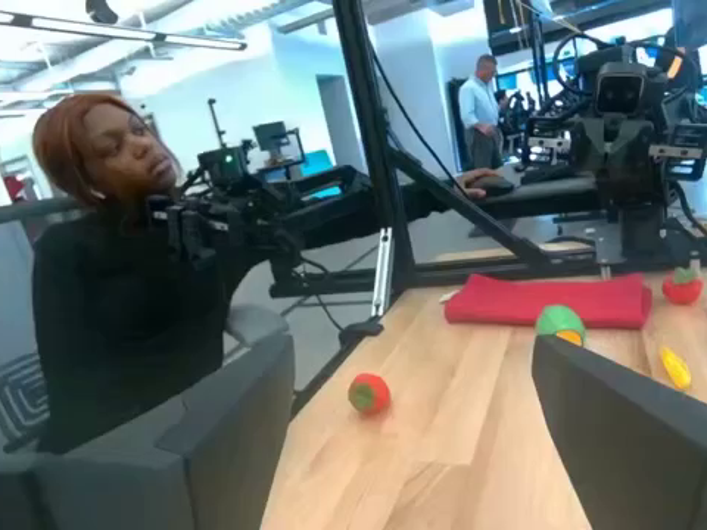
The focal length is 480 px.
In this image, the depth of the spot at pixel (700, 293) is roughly 20 inches.
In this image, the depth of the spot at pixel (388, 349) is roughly 24 inches.
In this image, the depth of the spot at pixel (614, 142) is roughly 19 inches.
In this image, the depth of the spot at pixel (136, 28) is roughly 148 inches.
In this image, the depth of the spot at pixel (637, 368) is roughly 17 inches.
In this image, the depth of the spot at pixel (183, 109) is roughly 172 inches.
